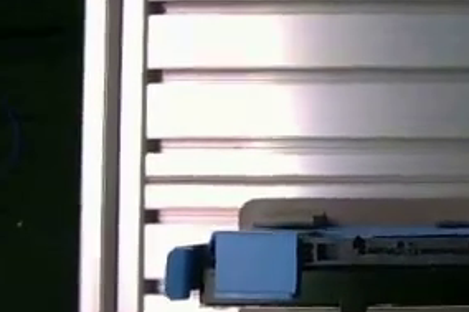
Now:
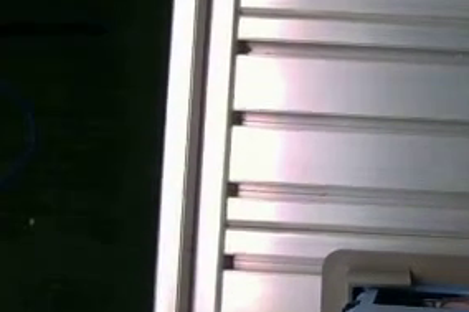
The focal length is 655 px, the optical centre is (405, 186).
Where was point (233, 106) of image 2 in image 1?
[148, 64]
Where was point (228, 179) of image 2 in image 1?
[146, 135]
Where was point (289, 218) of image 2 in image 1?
[211, 171]
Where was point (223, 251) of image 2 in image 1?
[144, 206]
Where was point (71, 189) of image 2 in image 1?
[56, 189]
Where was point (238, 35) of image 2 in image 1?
out of view
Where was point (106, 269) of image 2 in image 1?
hidden
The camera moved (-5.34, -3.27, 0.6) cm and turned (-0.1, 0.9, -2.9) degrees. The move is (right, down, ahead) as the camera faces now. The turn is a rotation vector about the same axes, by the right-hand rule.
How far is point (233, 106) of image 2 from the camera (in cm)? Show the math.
Same point in image 1: (148, 64)
Lens distortion: small
Without the rotation = (148, 64) rotated by (0.1, -0.9, 2.9) degrees = (143, 49)
Parallax in x = 143 − 233 = -90 px
Pixels from centre = 143 − 405 = -262 px
Depth = (focal length × move right − pixels from centre × move ahead) / parallax = (655 × (-5.34) − (-262) × 0.6) / (-90) = (-3497.7 − (-157.2)) / (-90) = -3340.5 / (-90) = 37.1 cm
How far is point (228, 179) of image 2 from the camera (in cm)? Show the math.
Same point in image 1: (146, 135)
Lens distortion: small
Without the rotation = (146, 135) rotated by (0.1, -0.9, 2.9) degrees = (137, 120)
Parallax in x = 137 − 228 = -91 px
Pixels from centre = 137 − 405 = -268 px
Depth = (focal length × move right − pixels from centre × move ahead) / parallax = (655 × (-5.34) − (-268) × 0.6) / (-91) = (-3497.7 − (-160.8)) / (-91) = -3336.9 / (-91) = 36.7 cm
